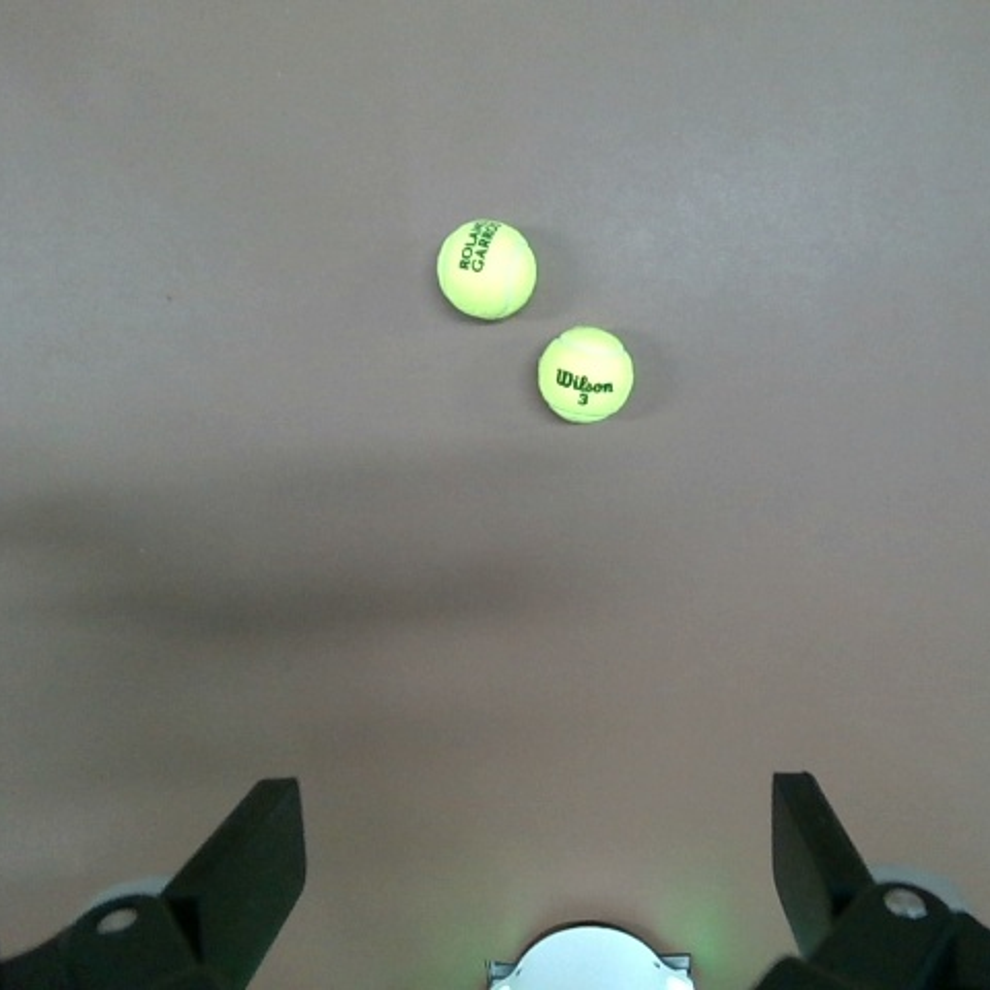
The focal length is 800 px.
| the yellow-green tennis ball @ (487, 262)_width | 7 cm |
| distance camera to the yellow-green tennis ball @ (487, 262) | 53 cm |
